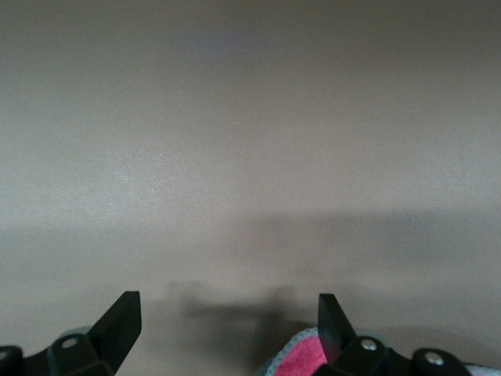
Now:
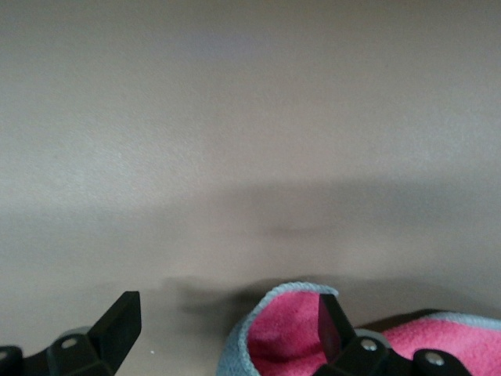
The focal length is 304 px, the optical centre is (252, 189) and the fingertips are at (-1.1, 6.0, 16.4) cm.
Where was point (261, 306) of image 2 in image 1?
[287, 350]
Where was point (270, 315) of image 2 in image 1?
[294, 359]
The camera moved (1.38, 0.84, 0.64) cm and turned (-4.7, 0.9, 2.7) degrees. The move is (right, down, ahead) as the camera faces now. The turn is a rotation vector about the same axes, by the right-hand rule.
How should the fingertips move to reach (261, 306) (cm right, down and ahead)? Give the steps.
Match in image 1: (287, 350)
Lens distortion: small
Without the rotation = (287, 350) rotated by (4.7, -0.9, -2.7) degrees = (288, 317)
Shift in x = 288 − 261 = 27 px
Pixels from centre = 288 − 252 = 36 px
Depth = (focal length × move right − pixels from centre × move ahead) / shift = (304 × 1.38 − 36 × 0.64) / 27 = (419.52 − 23.04) / 27 = 396.48 / 27 = 14.7 cm
Right of the camera = (x − centre x) × depth / focal length = (261 − 252) × 14.7 / 304 = 0.4 cm
Down from the camera = (y − centre y) × depth / focal length = (306 − 189) × 14.7 / 304 = 5.7 cm
Offset = (right, down, depth) − fingertips = (0.4, 5.7, 14.7) − (-1.1, 6.0, 16.4) = (1.5, -0.3, -1.7) cm
Would the fingertips close on that exact spot? yes
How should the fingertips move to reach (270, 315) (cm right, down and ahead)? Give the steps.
Match in image 1: (294, 359)
Lens distortion: small
Without the rotation = (294, 359) rotated by (4.7, -0.9, -2.7) degrees = (295, 325)
Shift in x = 295 − 270 = 25 px
Pixels from centre = 295 − 252 = 43 px
Depth = (focal length × move right − pixels from centre × move ahead) / shift = (304 × 1.38 − 43 × 0.64) / 25 = (419.52 − 27.52) / 25 = 392 / 25 = 15.7 cm
Right of the camera = (x − centre x) × depth / focal length = (270 − 252) × 15.7 / 304 = 0.9 cm
Down from the camera = (y − centre y) × depth / focal length = (315 − 189) × 15.7 / 304 = 6.5 cm
Offset = (right, down, depth) − fingertips = (0.9, 6.5, 15.7) − (-1.1, 6.0, 16.4) = (2.0, 0.5, -0.7) cm
Would the fingertips close on that exact spot? yes
